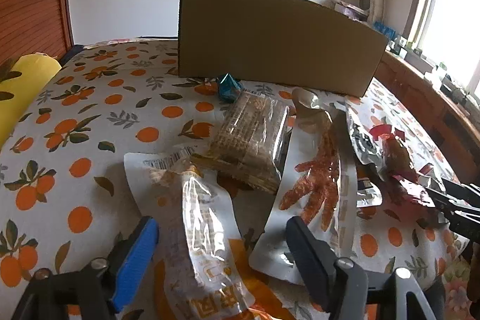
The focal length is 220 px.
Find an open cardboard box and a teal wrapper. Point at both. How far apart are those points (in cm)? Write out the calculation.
Open cardboard box: pixel (278, 34), depth: about 22.0 cm
Teal wrapper: pixel (228, 87), depth: about 22.1 cm
Gap in the image plane: about 9.3 cm
Depth gap = 22.1 - 22.0 = 0.1 cm
Straight-line distance = sqrt(gap in the image plane^2 + depth gap^2) = sqrt(9.3^2 + 0.1^2) = 9.3 cm
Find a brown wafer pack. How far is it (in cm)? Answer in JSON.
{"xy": [250, 136], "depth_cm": 14.7}
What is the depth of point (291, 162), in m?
0.150
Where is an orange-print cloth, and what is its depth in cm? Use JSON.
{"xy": [59, 154], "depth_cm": 15.4}
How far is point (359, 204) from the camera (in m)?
0.145
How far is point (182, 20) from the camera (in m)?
0.199
